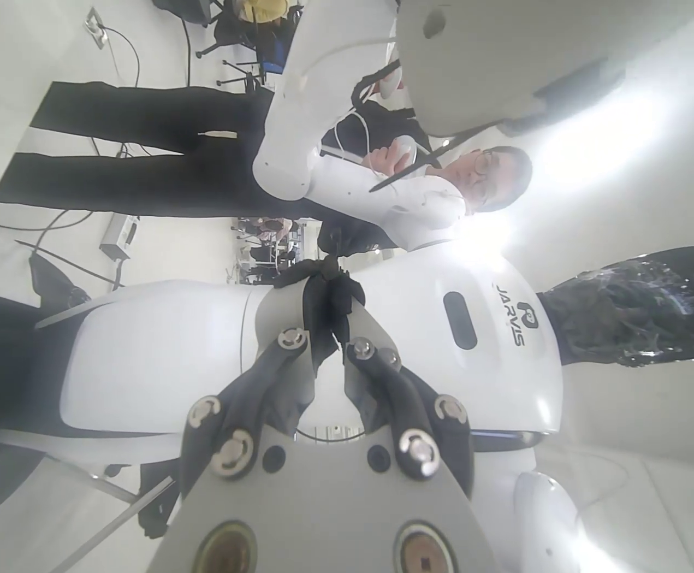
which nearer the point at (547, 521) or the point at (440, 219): the point at (547, 521)
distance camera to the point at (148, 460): 0.29 m
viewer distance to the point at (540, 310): 0.32 m
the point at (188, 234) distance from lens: 2.08 m
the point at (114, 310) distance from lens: 0.29 m
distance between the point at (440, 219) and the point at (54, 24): 0.59 m
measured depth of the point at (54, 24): 0.27 m
